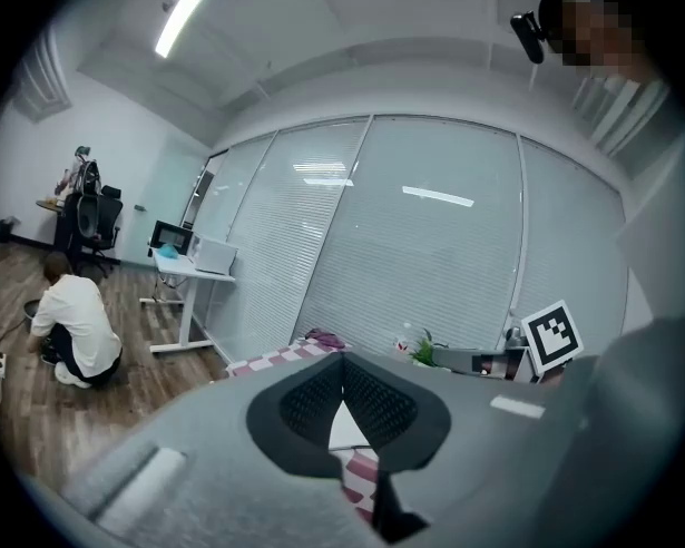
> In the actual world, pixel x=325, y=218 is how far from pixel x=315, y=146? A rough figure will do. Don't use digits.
seventy-seven centimetres
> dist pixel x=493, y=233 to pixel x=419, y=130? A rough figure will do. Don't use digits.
eighty-seven centimetres
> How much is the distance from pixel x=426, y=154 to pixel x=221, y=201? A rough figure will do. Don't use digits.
two hundred twenty-one centimetres
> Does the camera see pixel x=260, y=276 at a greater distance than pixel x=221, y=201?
no
